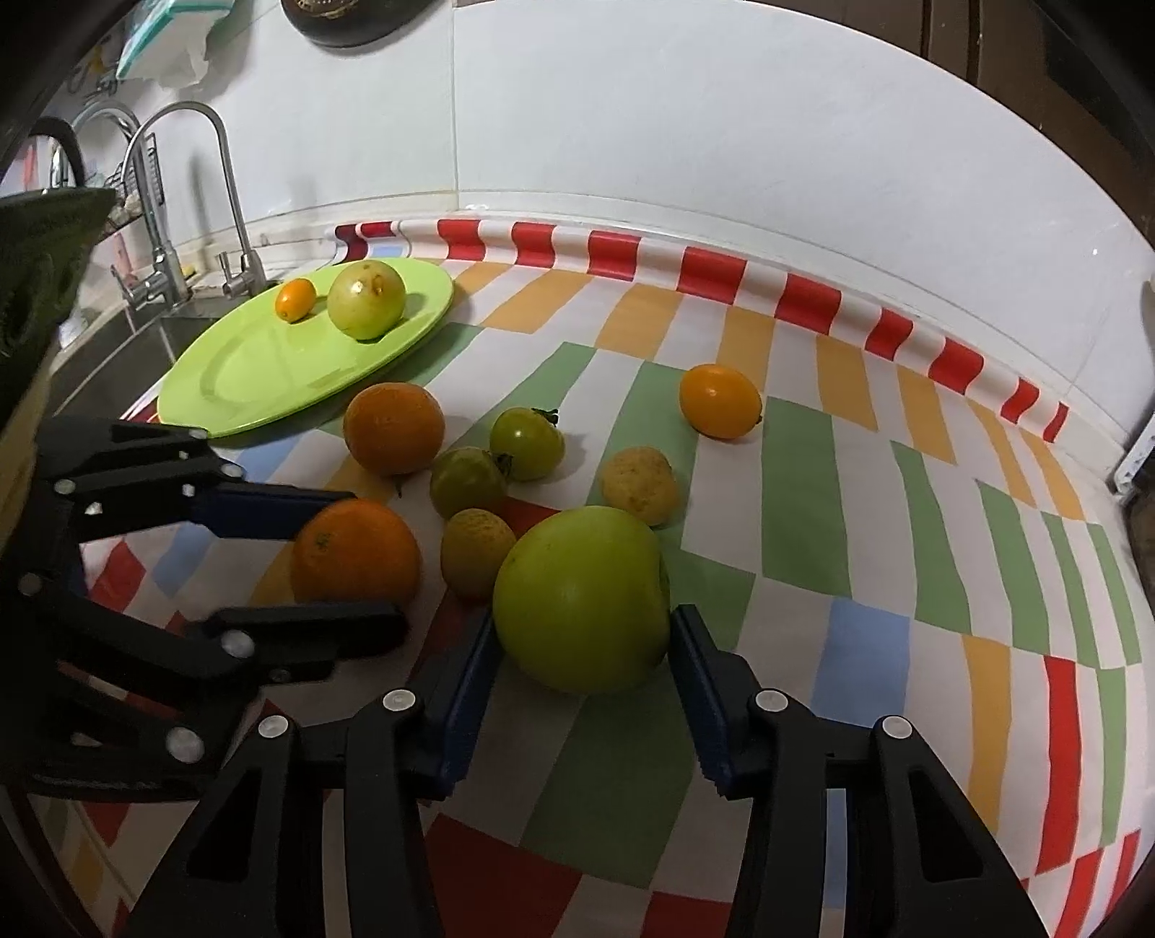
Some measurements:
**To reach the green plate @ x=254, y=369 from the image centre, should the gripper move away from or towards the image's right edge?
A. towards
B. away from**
B

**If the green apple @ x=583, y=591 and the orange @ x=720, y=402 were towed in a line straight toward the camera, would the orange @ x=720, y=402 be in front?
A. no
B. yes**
A

